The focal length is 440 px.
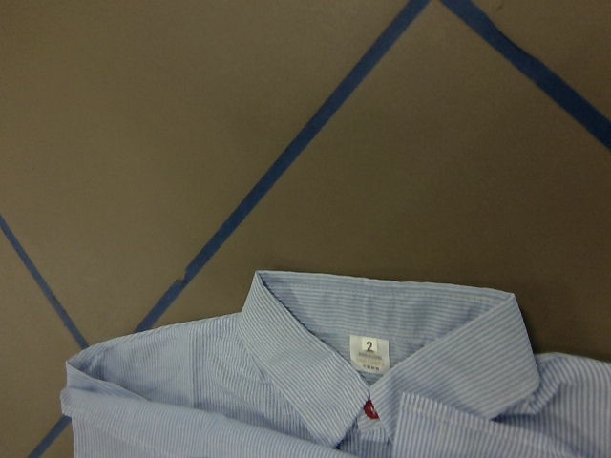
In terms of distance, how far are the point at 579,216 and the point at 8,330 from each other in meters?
0.498

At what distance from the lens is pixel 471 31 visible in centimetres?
24.5

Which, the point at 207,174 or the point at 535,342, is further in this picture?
the point at 207,174

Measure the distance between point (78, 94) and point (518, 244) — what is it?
359 millimetres

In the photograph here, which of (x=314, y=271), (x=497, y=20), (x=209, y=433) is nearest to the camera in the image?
(x=497, y=20)

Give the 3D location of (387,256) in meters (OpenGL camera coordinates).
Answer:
(0.050, -0.018, -0.274)

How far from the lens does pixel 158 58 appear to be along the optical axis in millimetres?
336

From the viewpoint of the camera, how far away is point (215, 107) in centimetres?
31.8

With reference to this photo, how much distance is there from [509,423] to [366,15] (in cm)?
25.2

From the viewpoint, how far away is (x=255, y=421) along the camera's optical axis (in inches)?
12.26

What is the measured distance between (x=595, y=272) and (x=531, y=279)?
0.030 metres

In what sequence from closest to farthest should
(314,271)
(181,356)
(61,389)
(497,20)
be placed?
(497,20) < (314,271) < (181,356) < (61,389)

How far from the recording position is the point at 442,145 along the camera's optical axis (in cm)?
25.6

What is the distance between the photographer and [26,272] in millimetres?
420

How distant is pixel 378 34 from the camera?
267 mm

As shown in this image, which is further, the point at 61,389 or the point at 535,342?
the point at 61,389

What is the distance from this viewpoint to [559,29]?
8.95 inches

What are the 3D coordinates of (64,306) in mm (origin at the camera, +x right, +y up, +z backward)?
(-219, -72, -399)

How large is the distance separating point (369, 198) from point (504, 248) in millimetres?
82

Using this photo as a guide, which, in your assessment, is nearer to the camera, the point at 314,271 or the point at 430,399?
the point at 430,399

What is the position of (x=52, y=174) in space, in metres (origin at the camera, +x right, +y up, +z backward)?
(-0.228, 0.048, -0.395)

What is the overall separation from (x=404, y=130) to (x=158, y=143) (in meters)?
0.188

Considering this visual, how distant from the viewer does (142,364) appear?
14.11 inches
